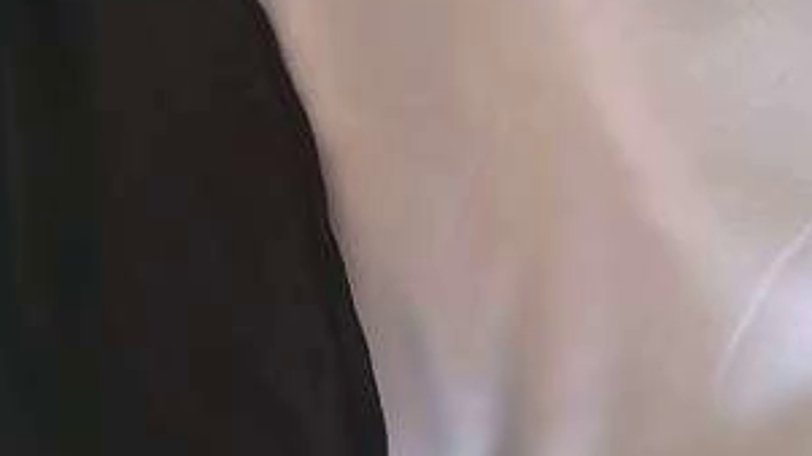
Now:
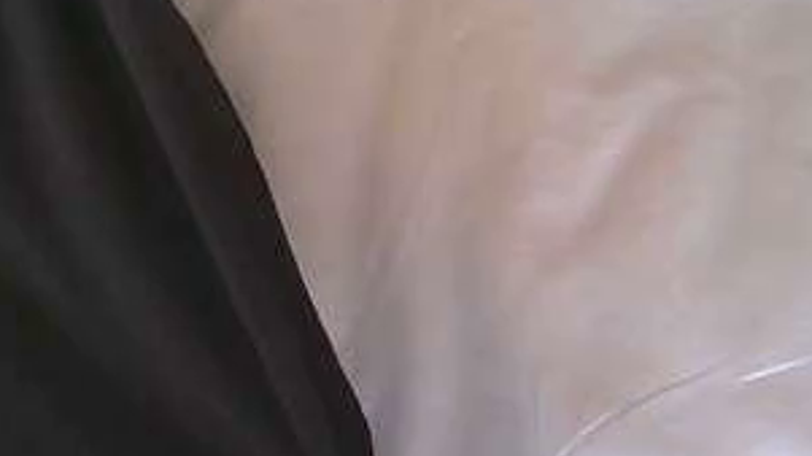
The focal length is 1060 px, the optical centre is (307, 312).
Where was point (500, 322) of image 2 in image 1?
[635, 132]
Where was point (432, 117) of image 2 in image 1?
out of view
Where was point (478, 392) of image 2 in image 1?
[624, 235]
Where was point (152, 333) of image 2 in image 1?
[229, 257]
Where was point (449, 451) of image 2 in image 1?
[600, 323]
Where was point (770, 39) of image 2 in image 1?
out of view
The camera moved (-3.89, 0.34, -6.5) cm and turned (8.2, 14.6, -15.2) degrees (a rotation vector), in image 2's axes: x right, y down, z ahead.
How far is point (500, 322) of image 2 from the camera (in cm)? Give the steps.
Match in image 1: (635, 132)
Lens distortion: small
With the camera's turn undone = (635, 132) rotated by (-8.2, -14.6, 15.2) degrees = (370, 341)
Parallax in x = 370 - 500 = -130 px
Pixels from centre = 370 - 307 = 63 px
Depth = (focal length · move right - pixels from centre · move ahead) / parallax = (1060 · (-3.89) - 63 · (-6.5)) / (-130) = (-4123.4 - (-409.5)) / (-130) = -3713.9 / (-130) = 28.6 cm
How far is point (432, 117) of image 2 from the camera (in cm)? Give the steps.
Match in image 1: out of view, so can't triangulate
Depth ≈ 33.4 cm
